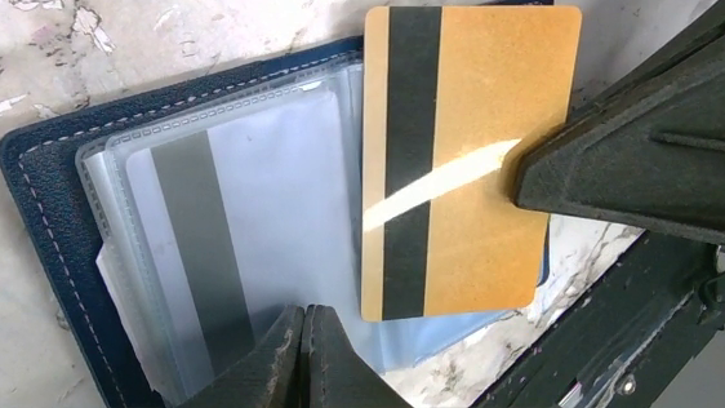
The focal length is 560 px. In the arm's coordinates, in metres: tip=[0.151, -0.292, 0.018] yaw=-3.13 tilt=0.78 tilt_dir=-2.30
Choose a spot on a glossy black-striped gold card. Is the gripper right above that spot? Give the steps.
Glossy black-striped gold card: at (468, 66)
Going straight down, the gripper lands at: (292, 305)
Gap right in the picture ≈ 0.040 m
Gap up in the picture ≈ 0.064 m
Picture right, in the arm's axes = (cos(yaw), sin(yaw)) = (cos(-3.13), sin(-3.13)) = (-1.000, -0.012)
Picture up, in the arm's axes = (-sin(yaw), cos(yaw)) = (0.012, -1.000)
Move = gap right × picture right + gap up × picture up = 0.040 × (-1.000, -0.012) + 0.064 × (0.012, -1.000) = (-0.039, -0.064) m
Target = tip + move = (0.151, -0.292) + (-0.039, -0.064) = (0.112, -0.356) m
Length of the move = √((-0.039)² + (-0.064)²) = 0.075 m
Lined up (within 0.02 m)? 0.075 ≥ 0.02, so no
